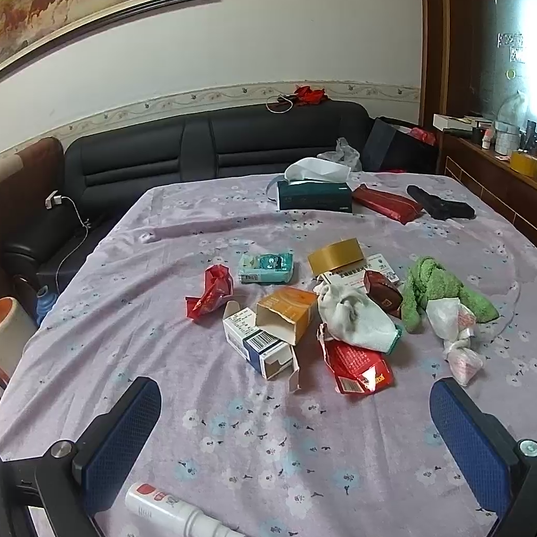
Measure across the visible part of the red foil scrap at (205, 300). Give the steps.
Real size ≈ 7.9 cm
Edges: (192, 319), (229, 269)
Size in pixels = √((229 − 192)² + (319 − 269)²) = 62 px
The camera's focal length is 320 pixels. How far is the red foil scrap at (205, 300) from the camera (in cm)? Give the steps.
Distance from the camera = focal length × real size ÷ size in pixels = 320 × 7.9 ÷ 62 = 40.8 cm
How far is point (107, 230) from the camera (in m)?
1.390
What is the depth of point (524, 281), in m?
0.438
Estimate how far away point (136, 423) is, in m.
0.089
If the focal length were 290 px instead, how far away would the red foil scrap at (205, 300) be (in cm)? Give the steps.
Distance from the camera = focal length × real size ÷ size in pixels = 290 × 7.9 ÷ 62 = 37.0 cm
